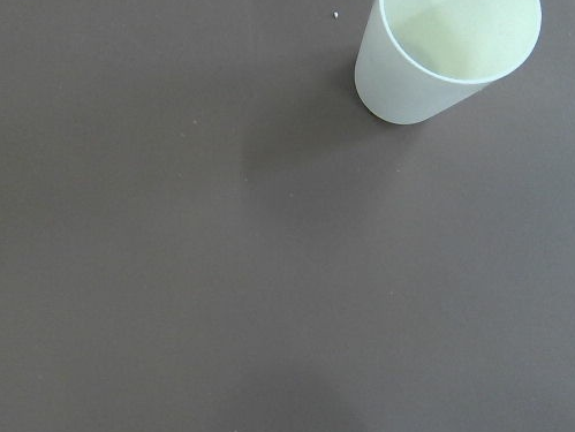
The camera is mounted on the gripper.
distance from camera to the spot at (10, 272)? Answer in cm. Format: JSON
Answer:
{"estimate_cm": 27.8}
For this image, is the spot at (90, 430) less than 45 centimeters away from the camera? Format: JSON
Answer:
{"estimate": true}
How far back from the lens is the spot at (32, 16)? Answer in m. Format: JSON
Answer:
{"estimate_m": 0.308}
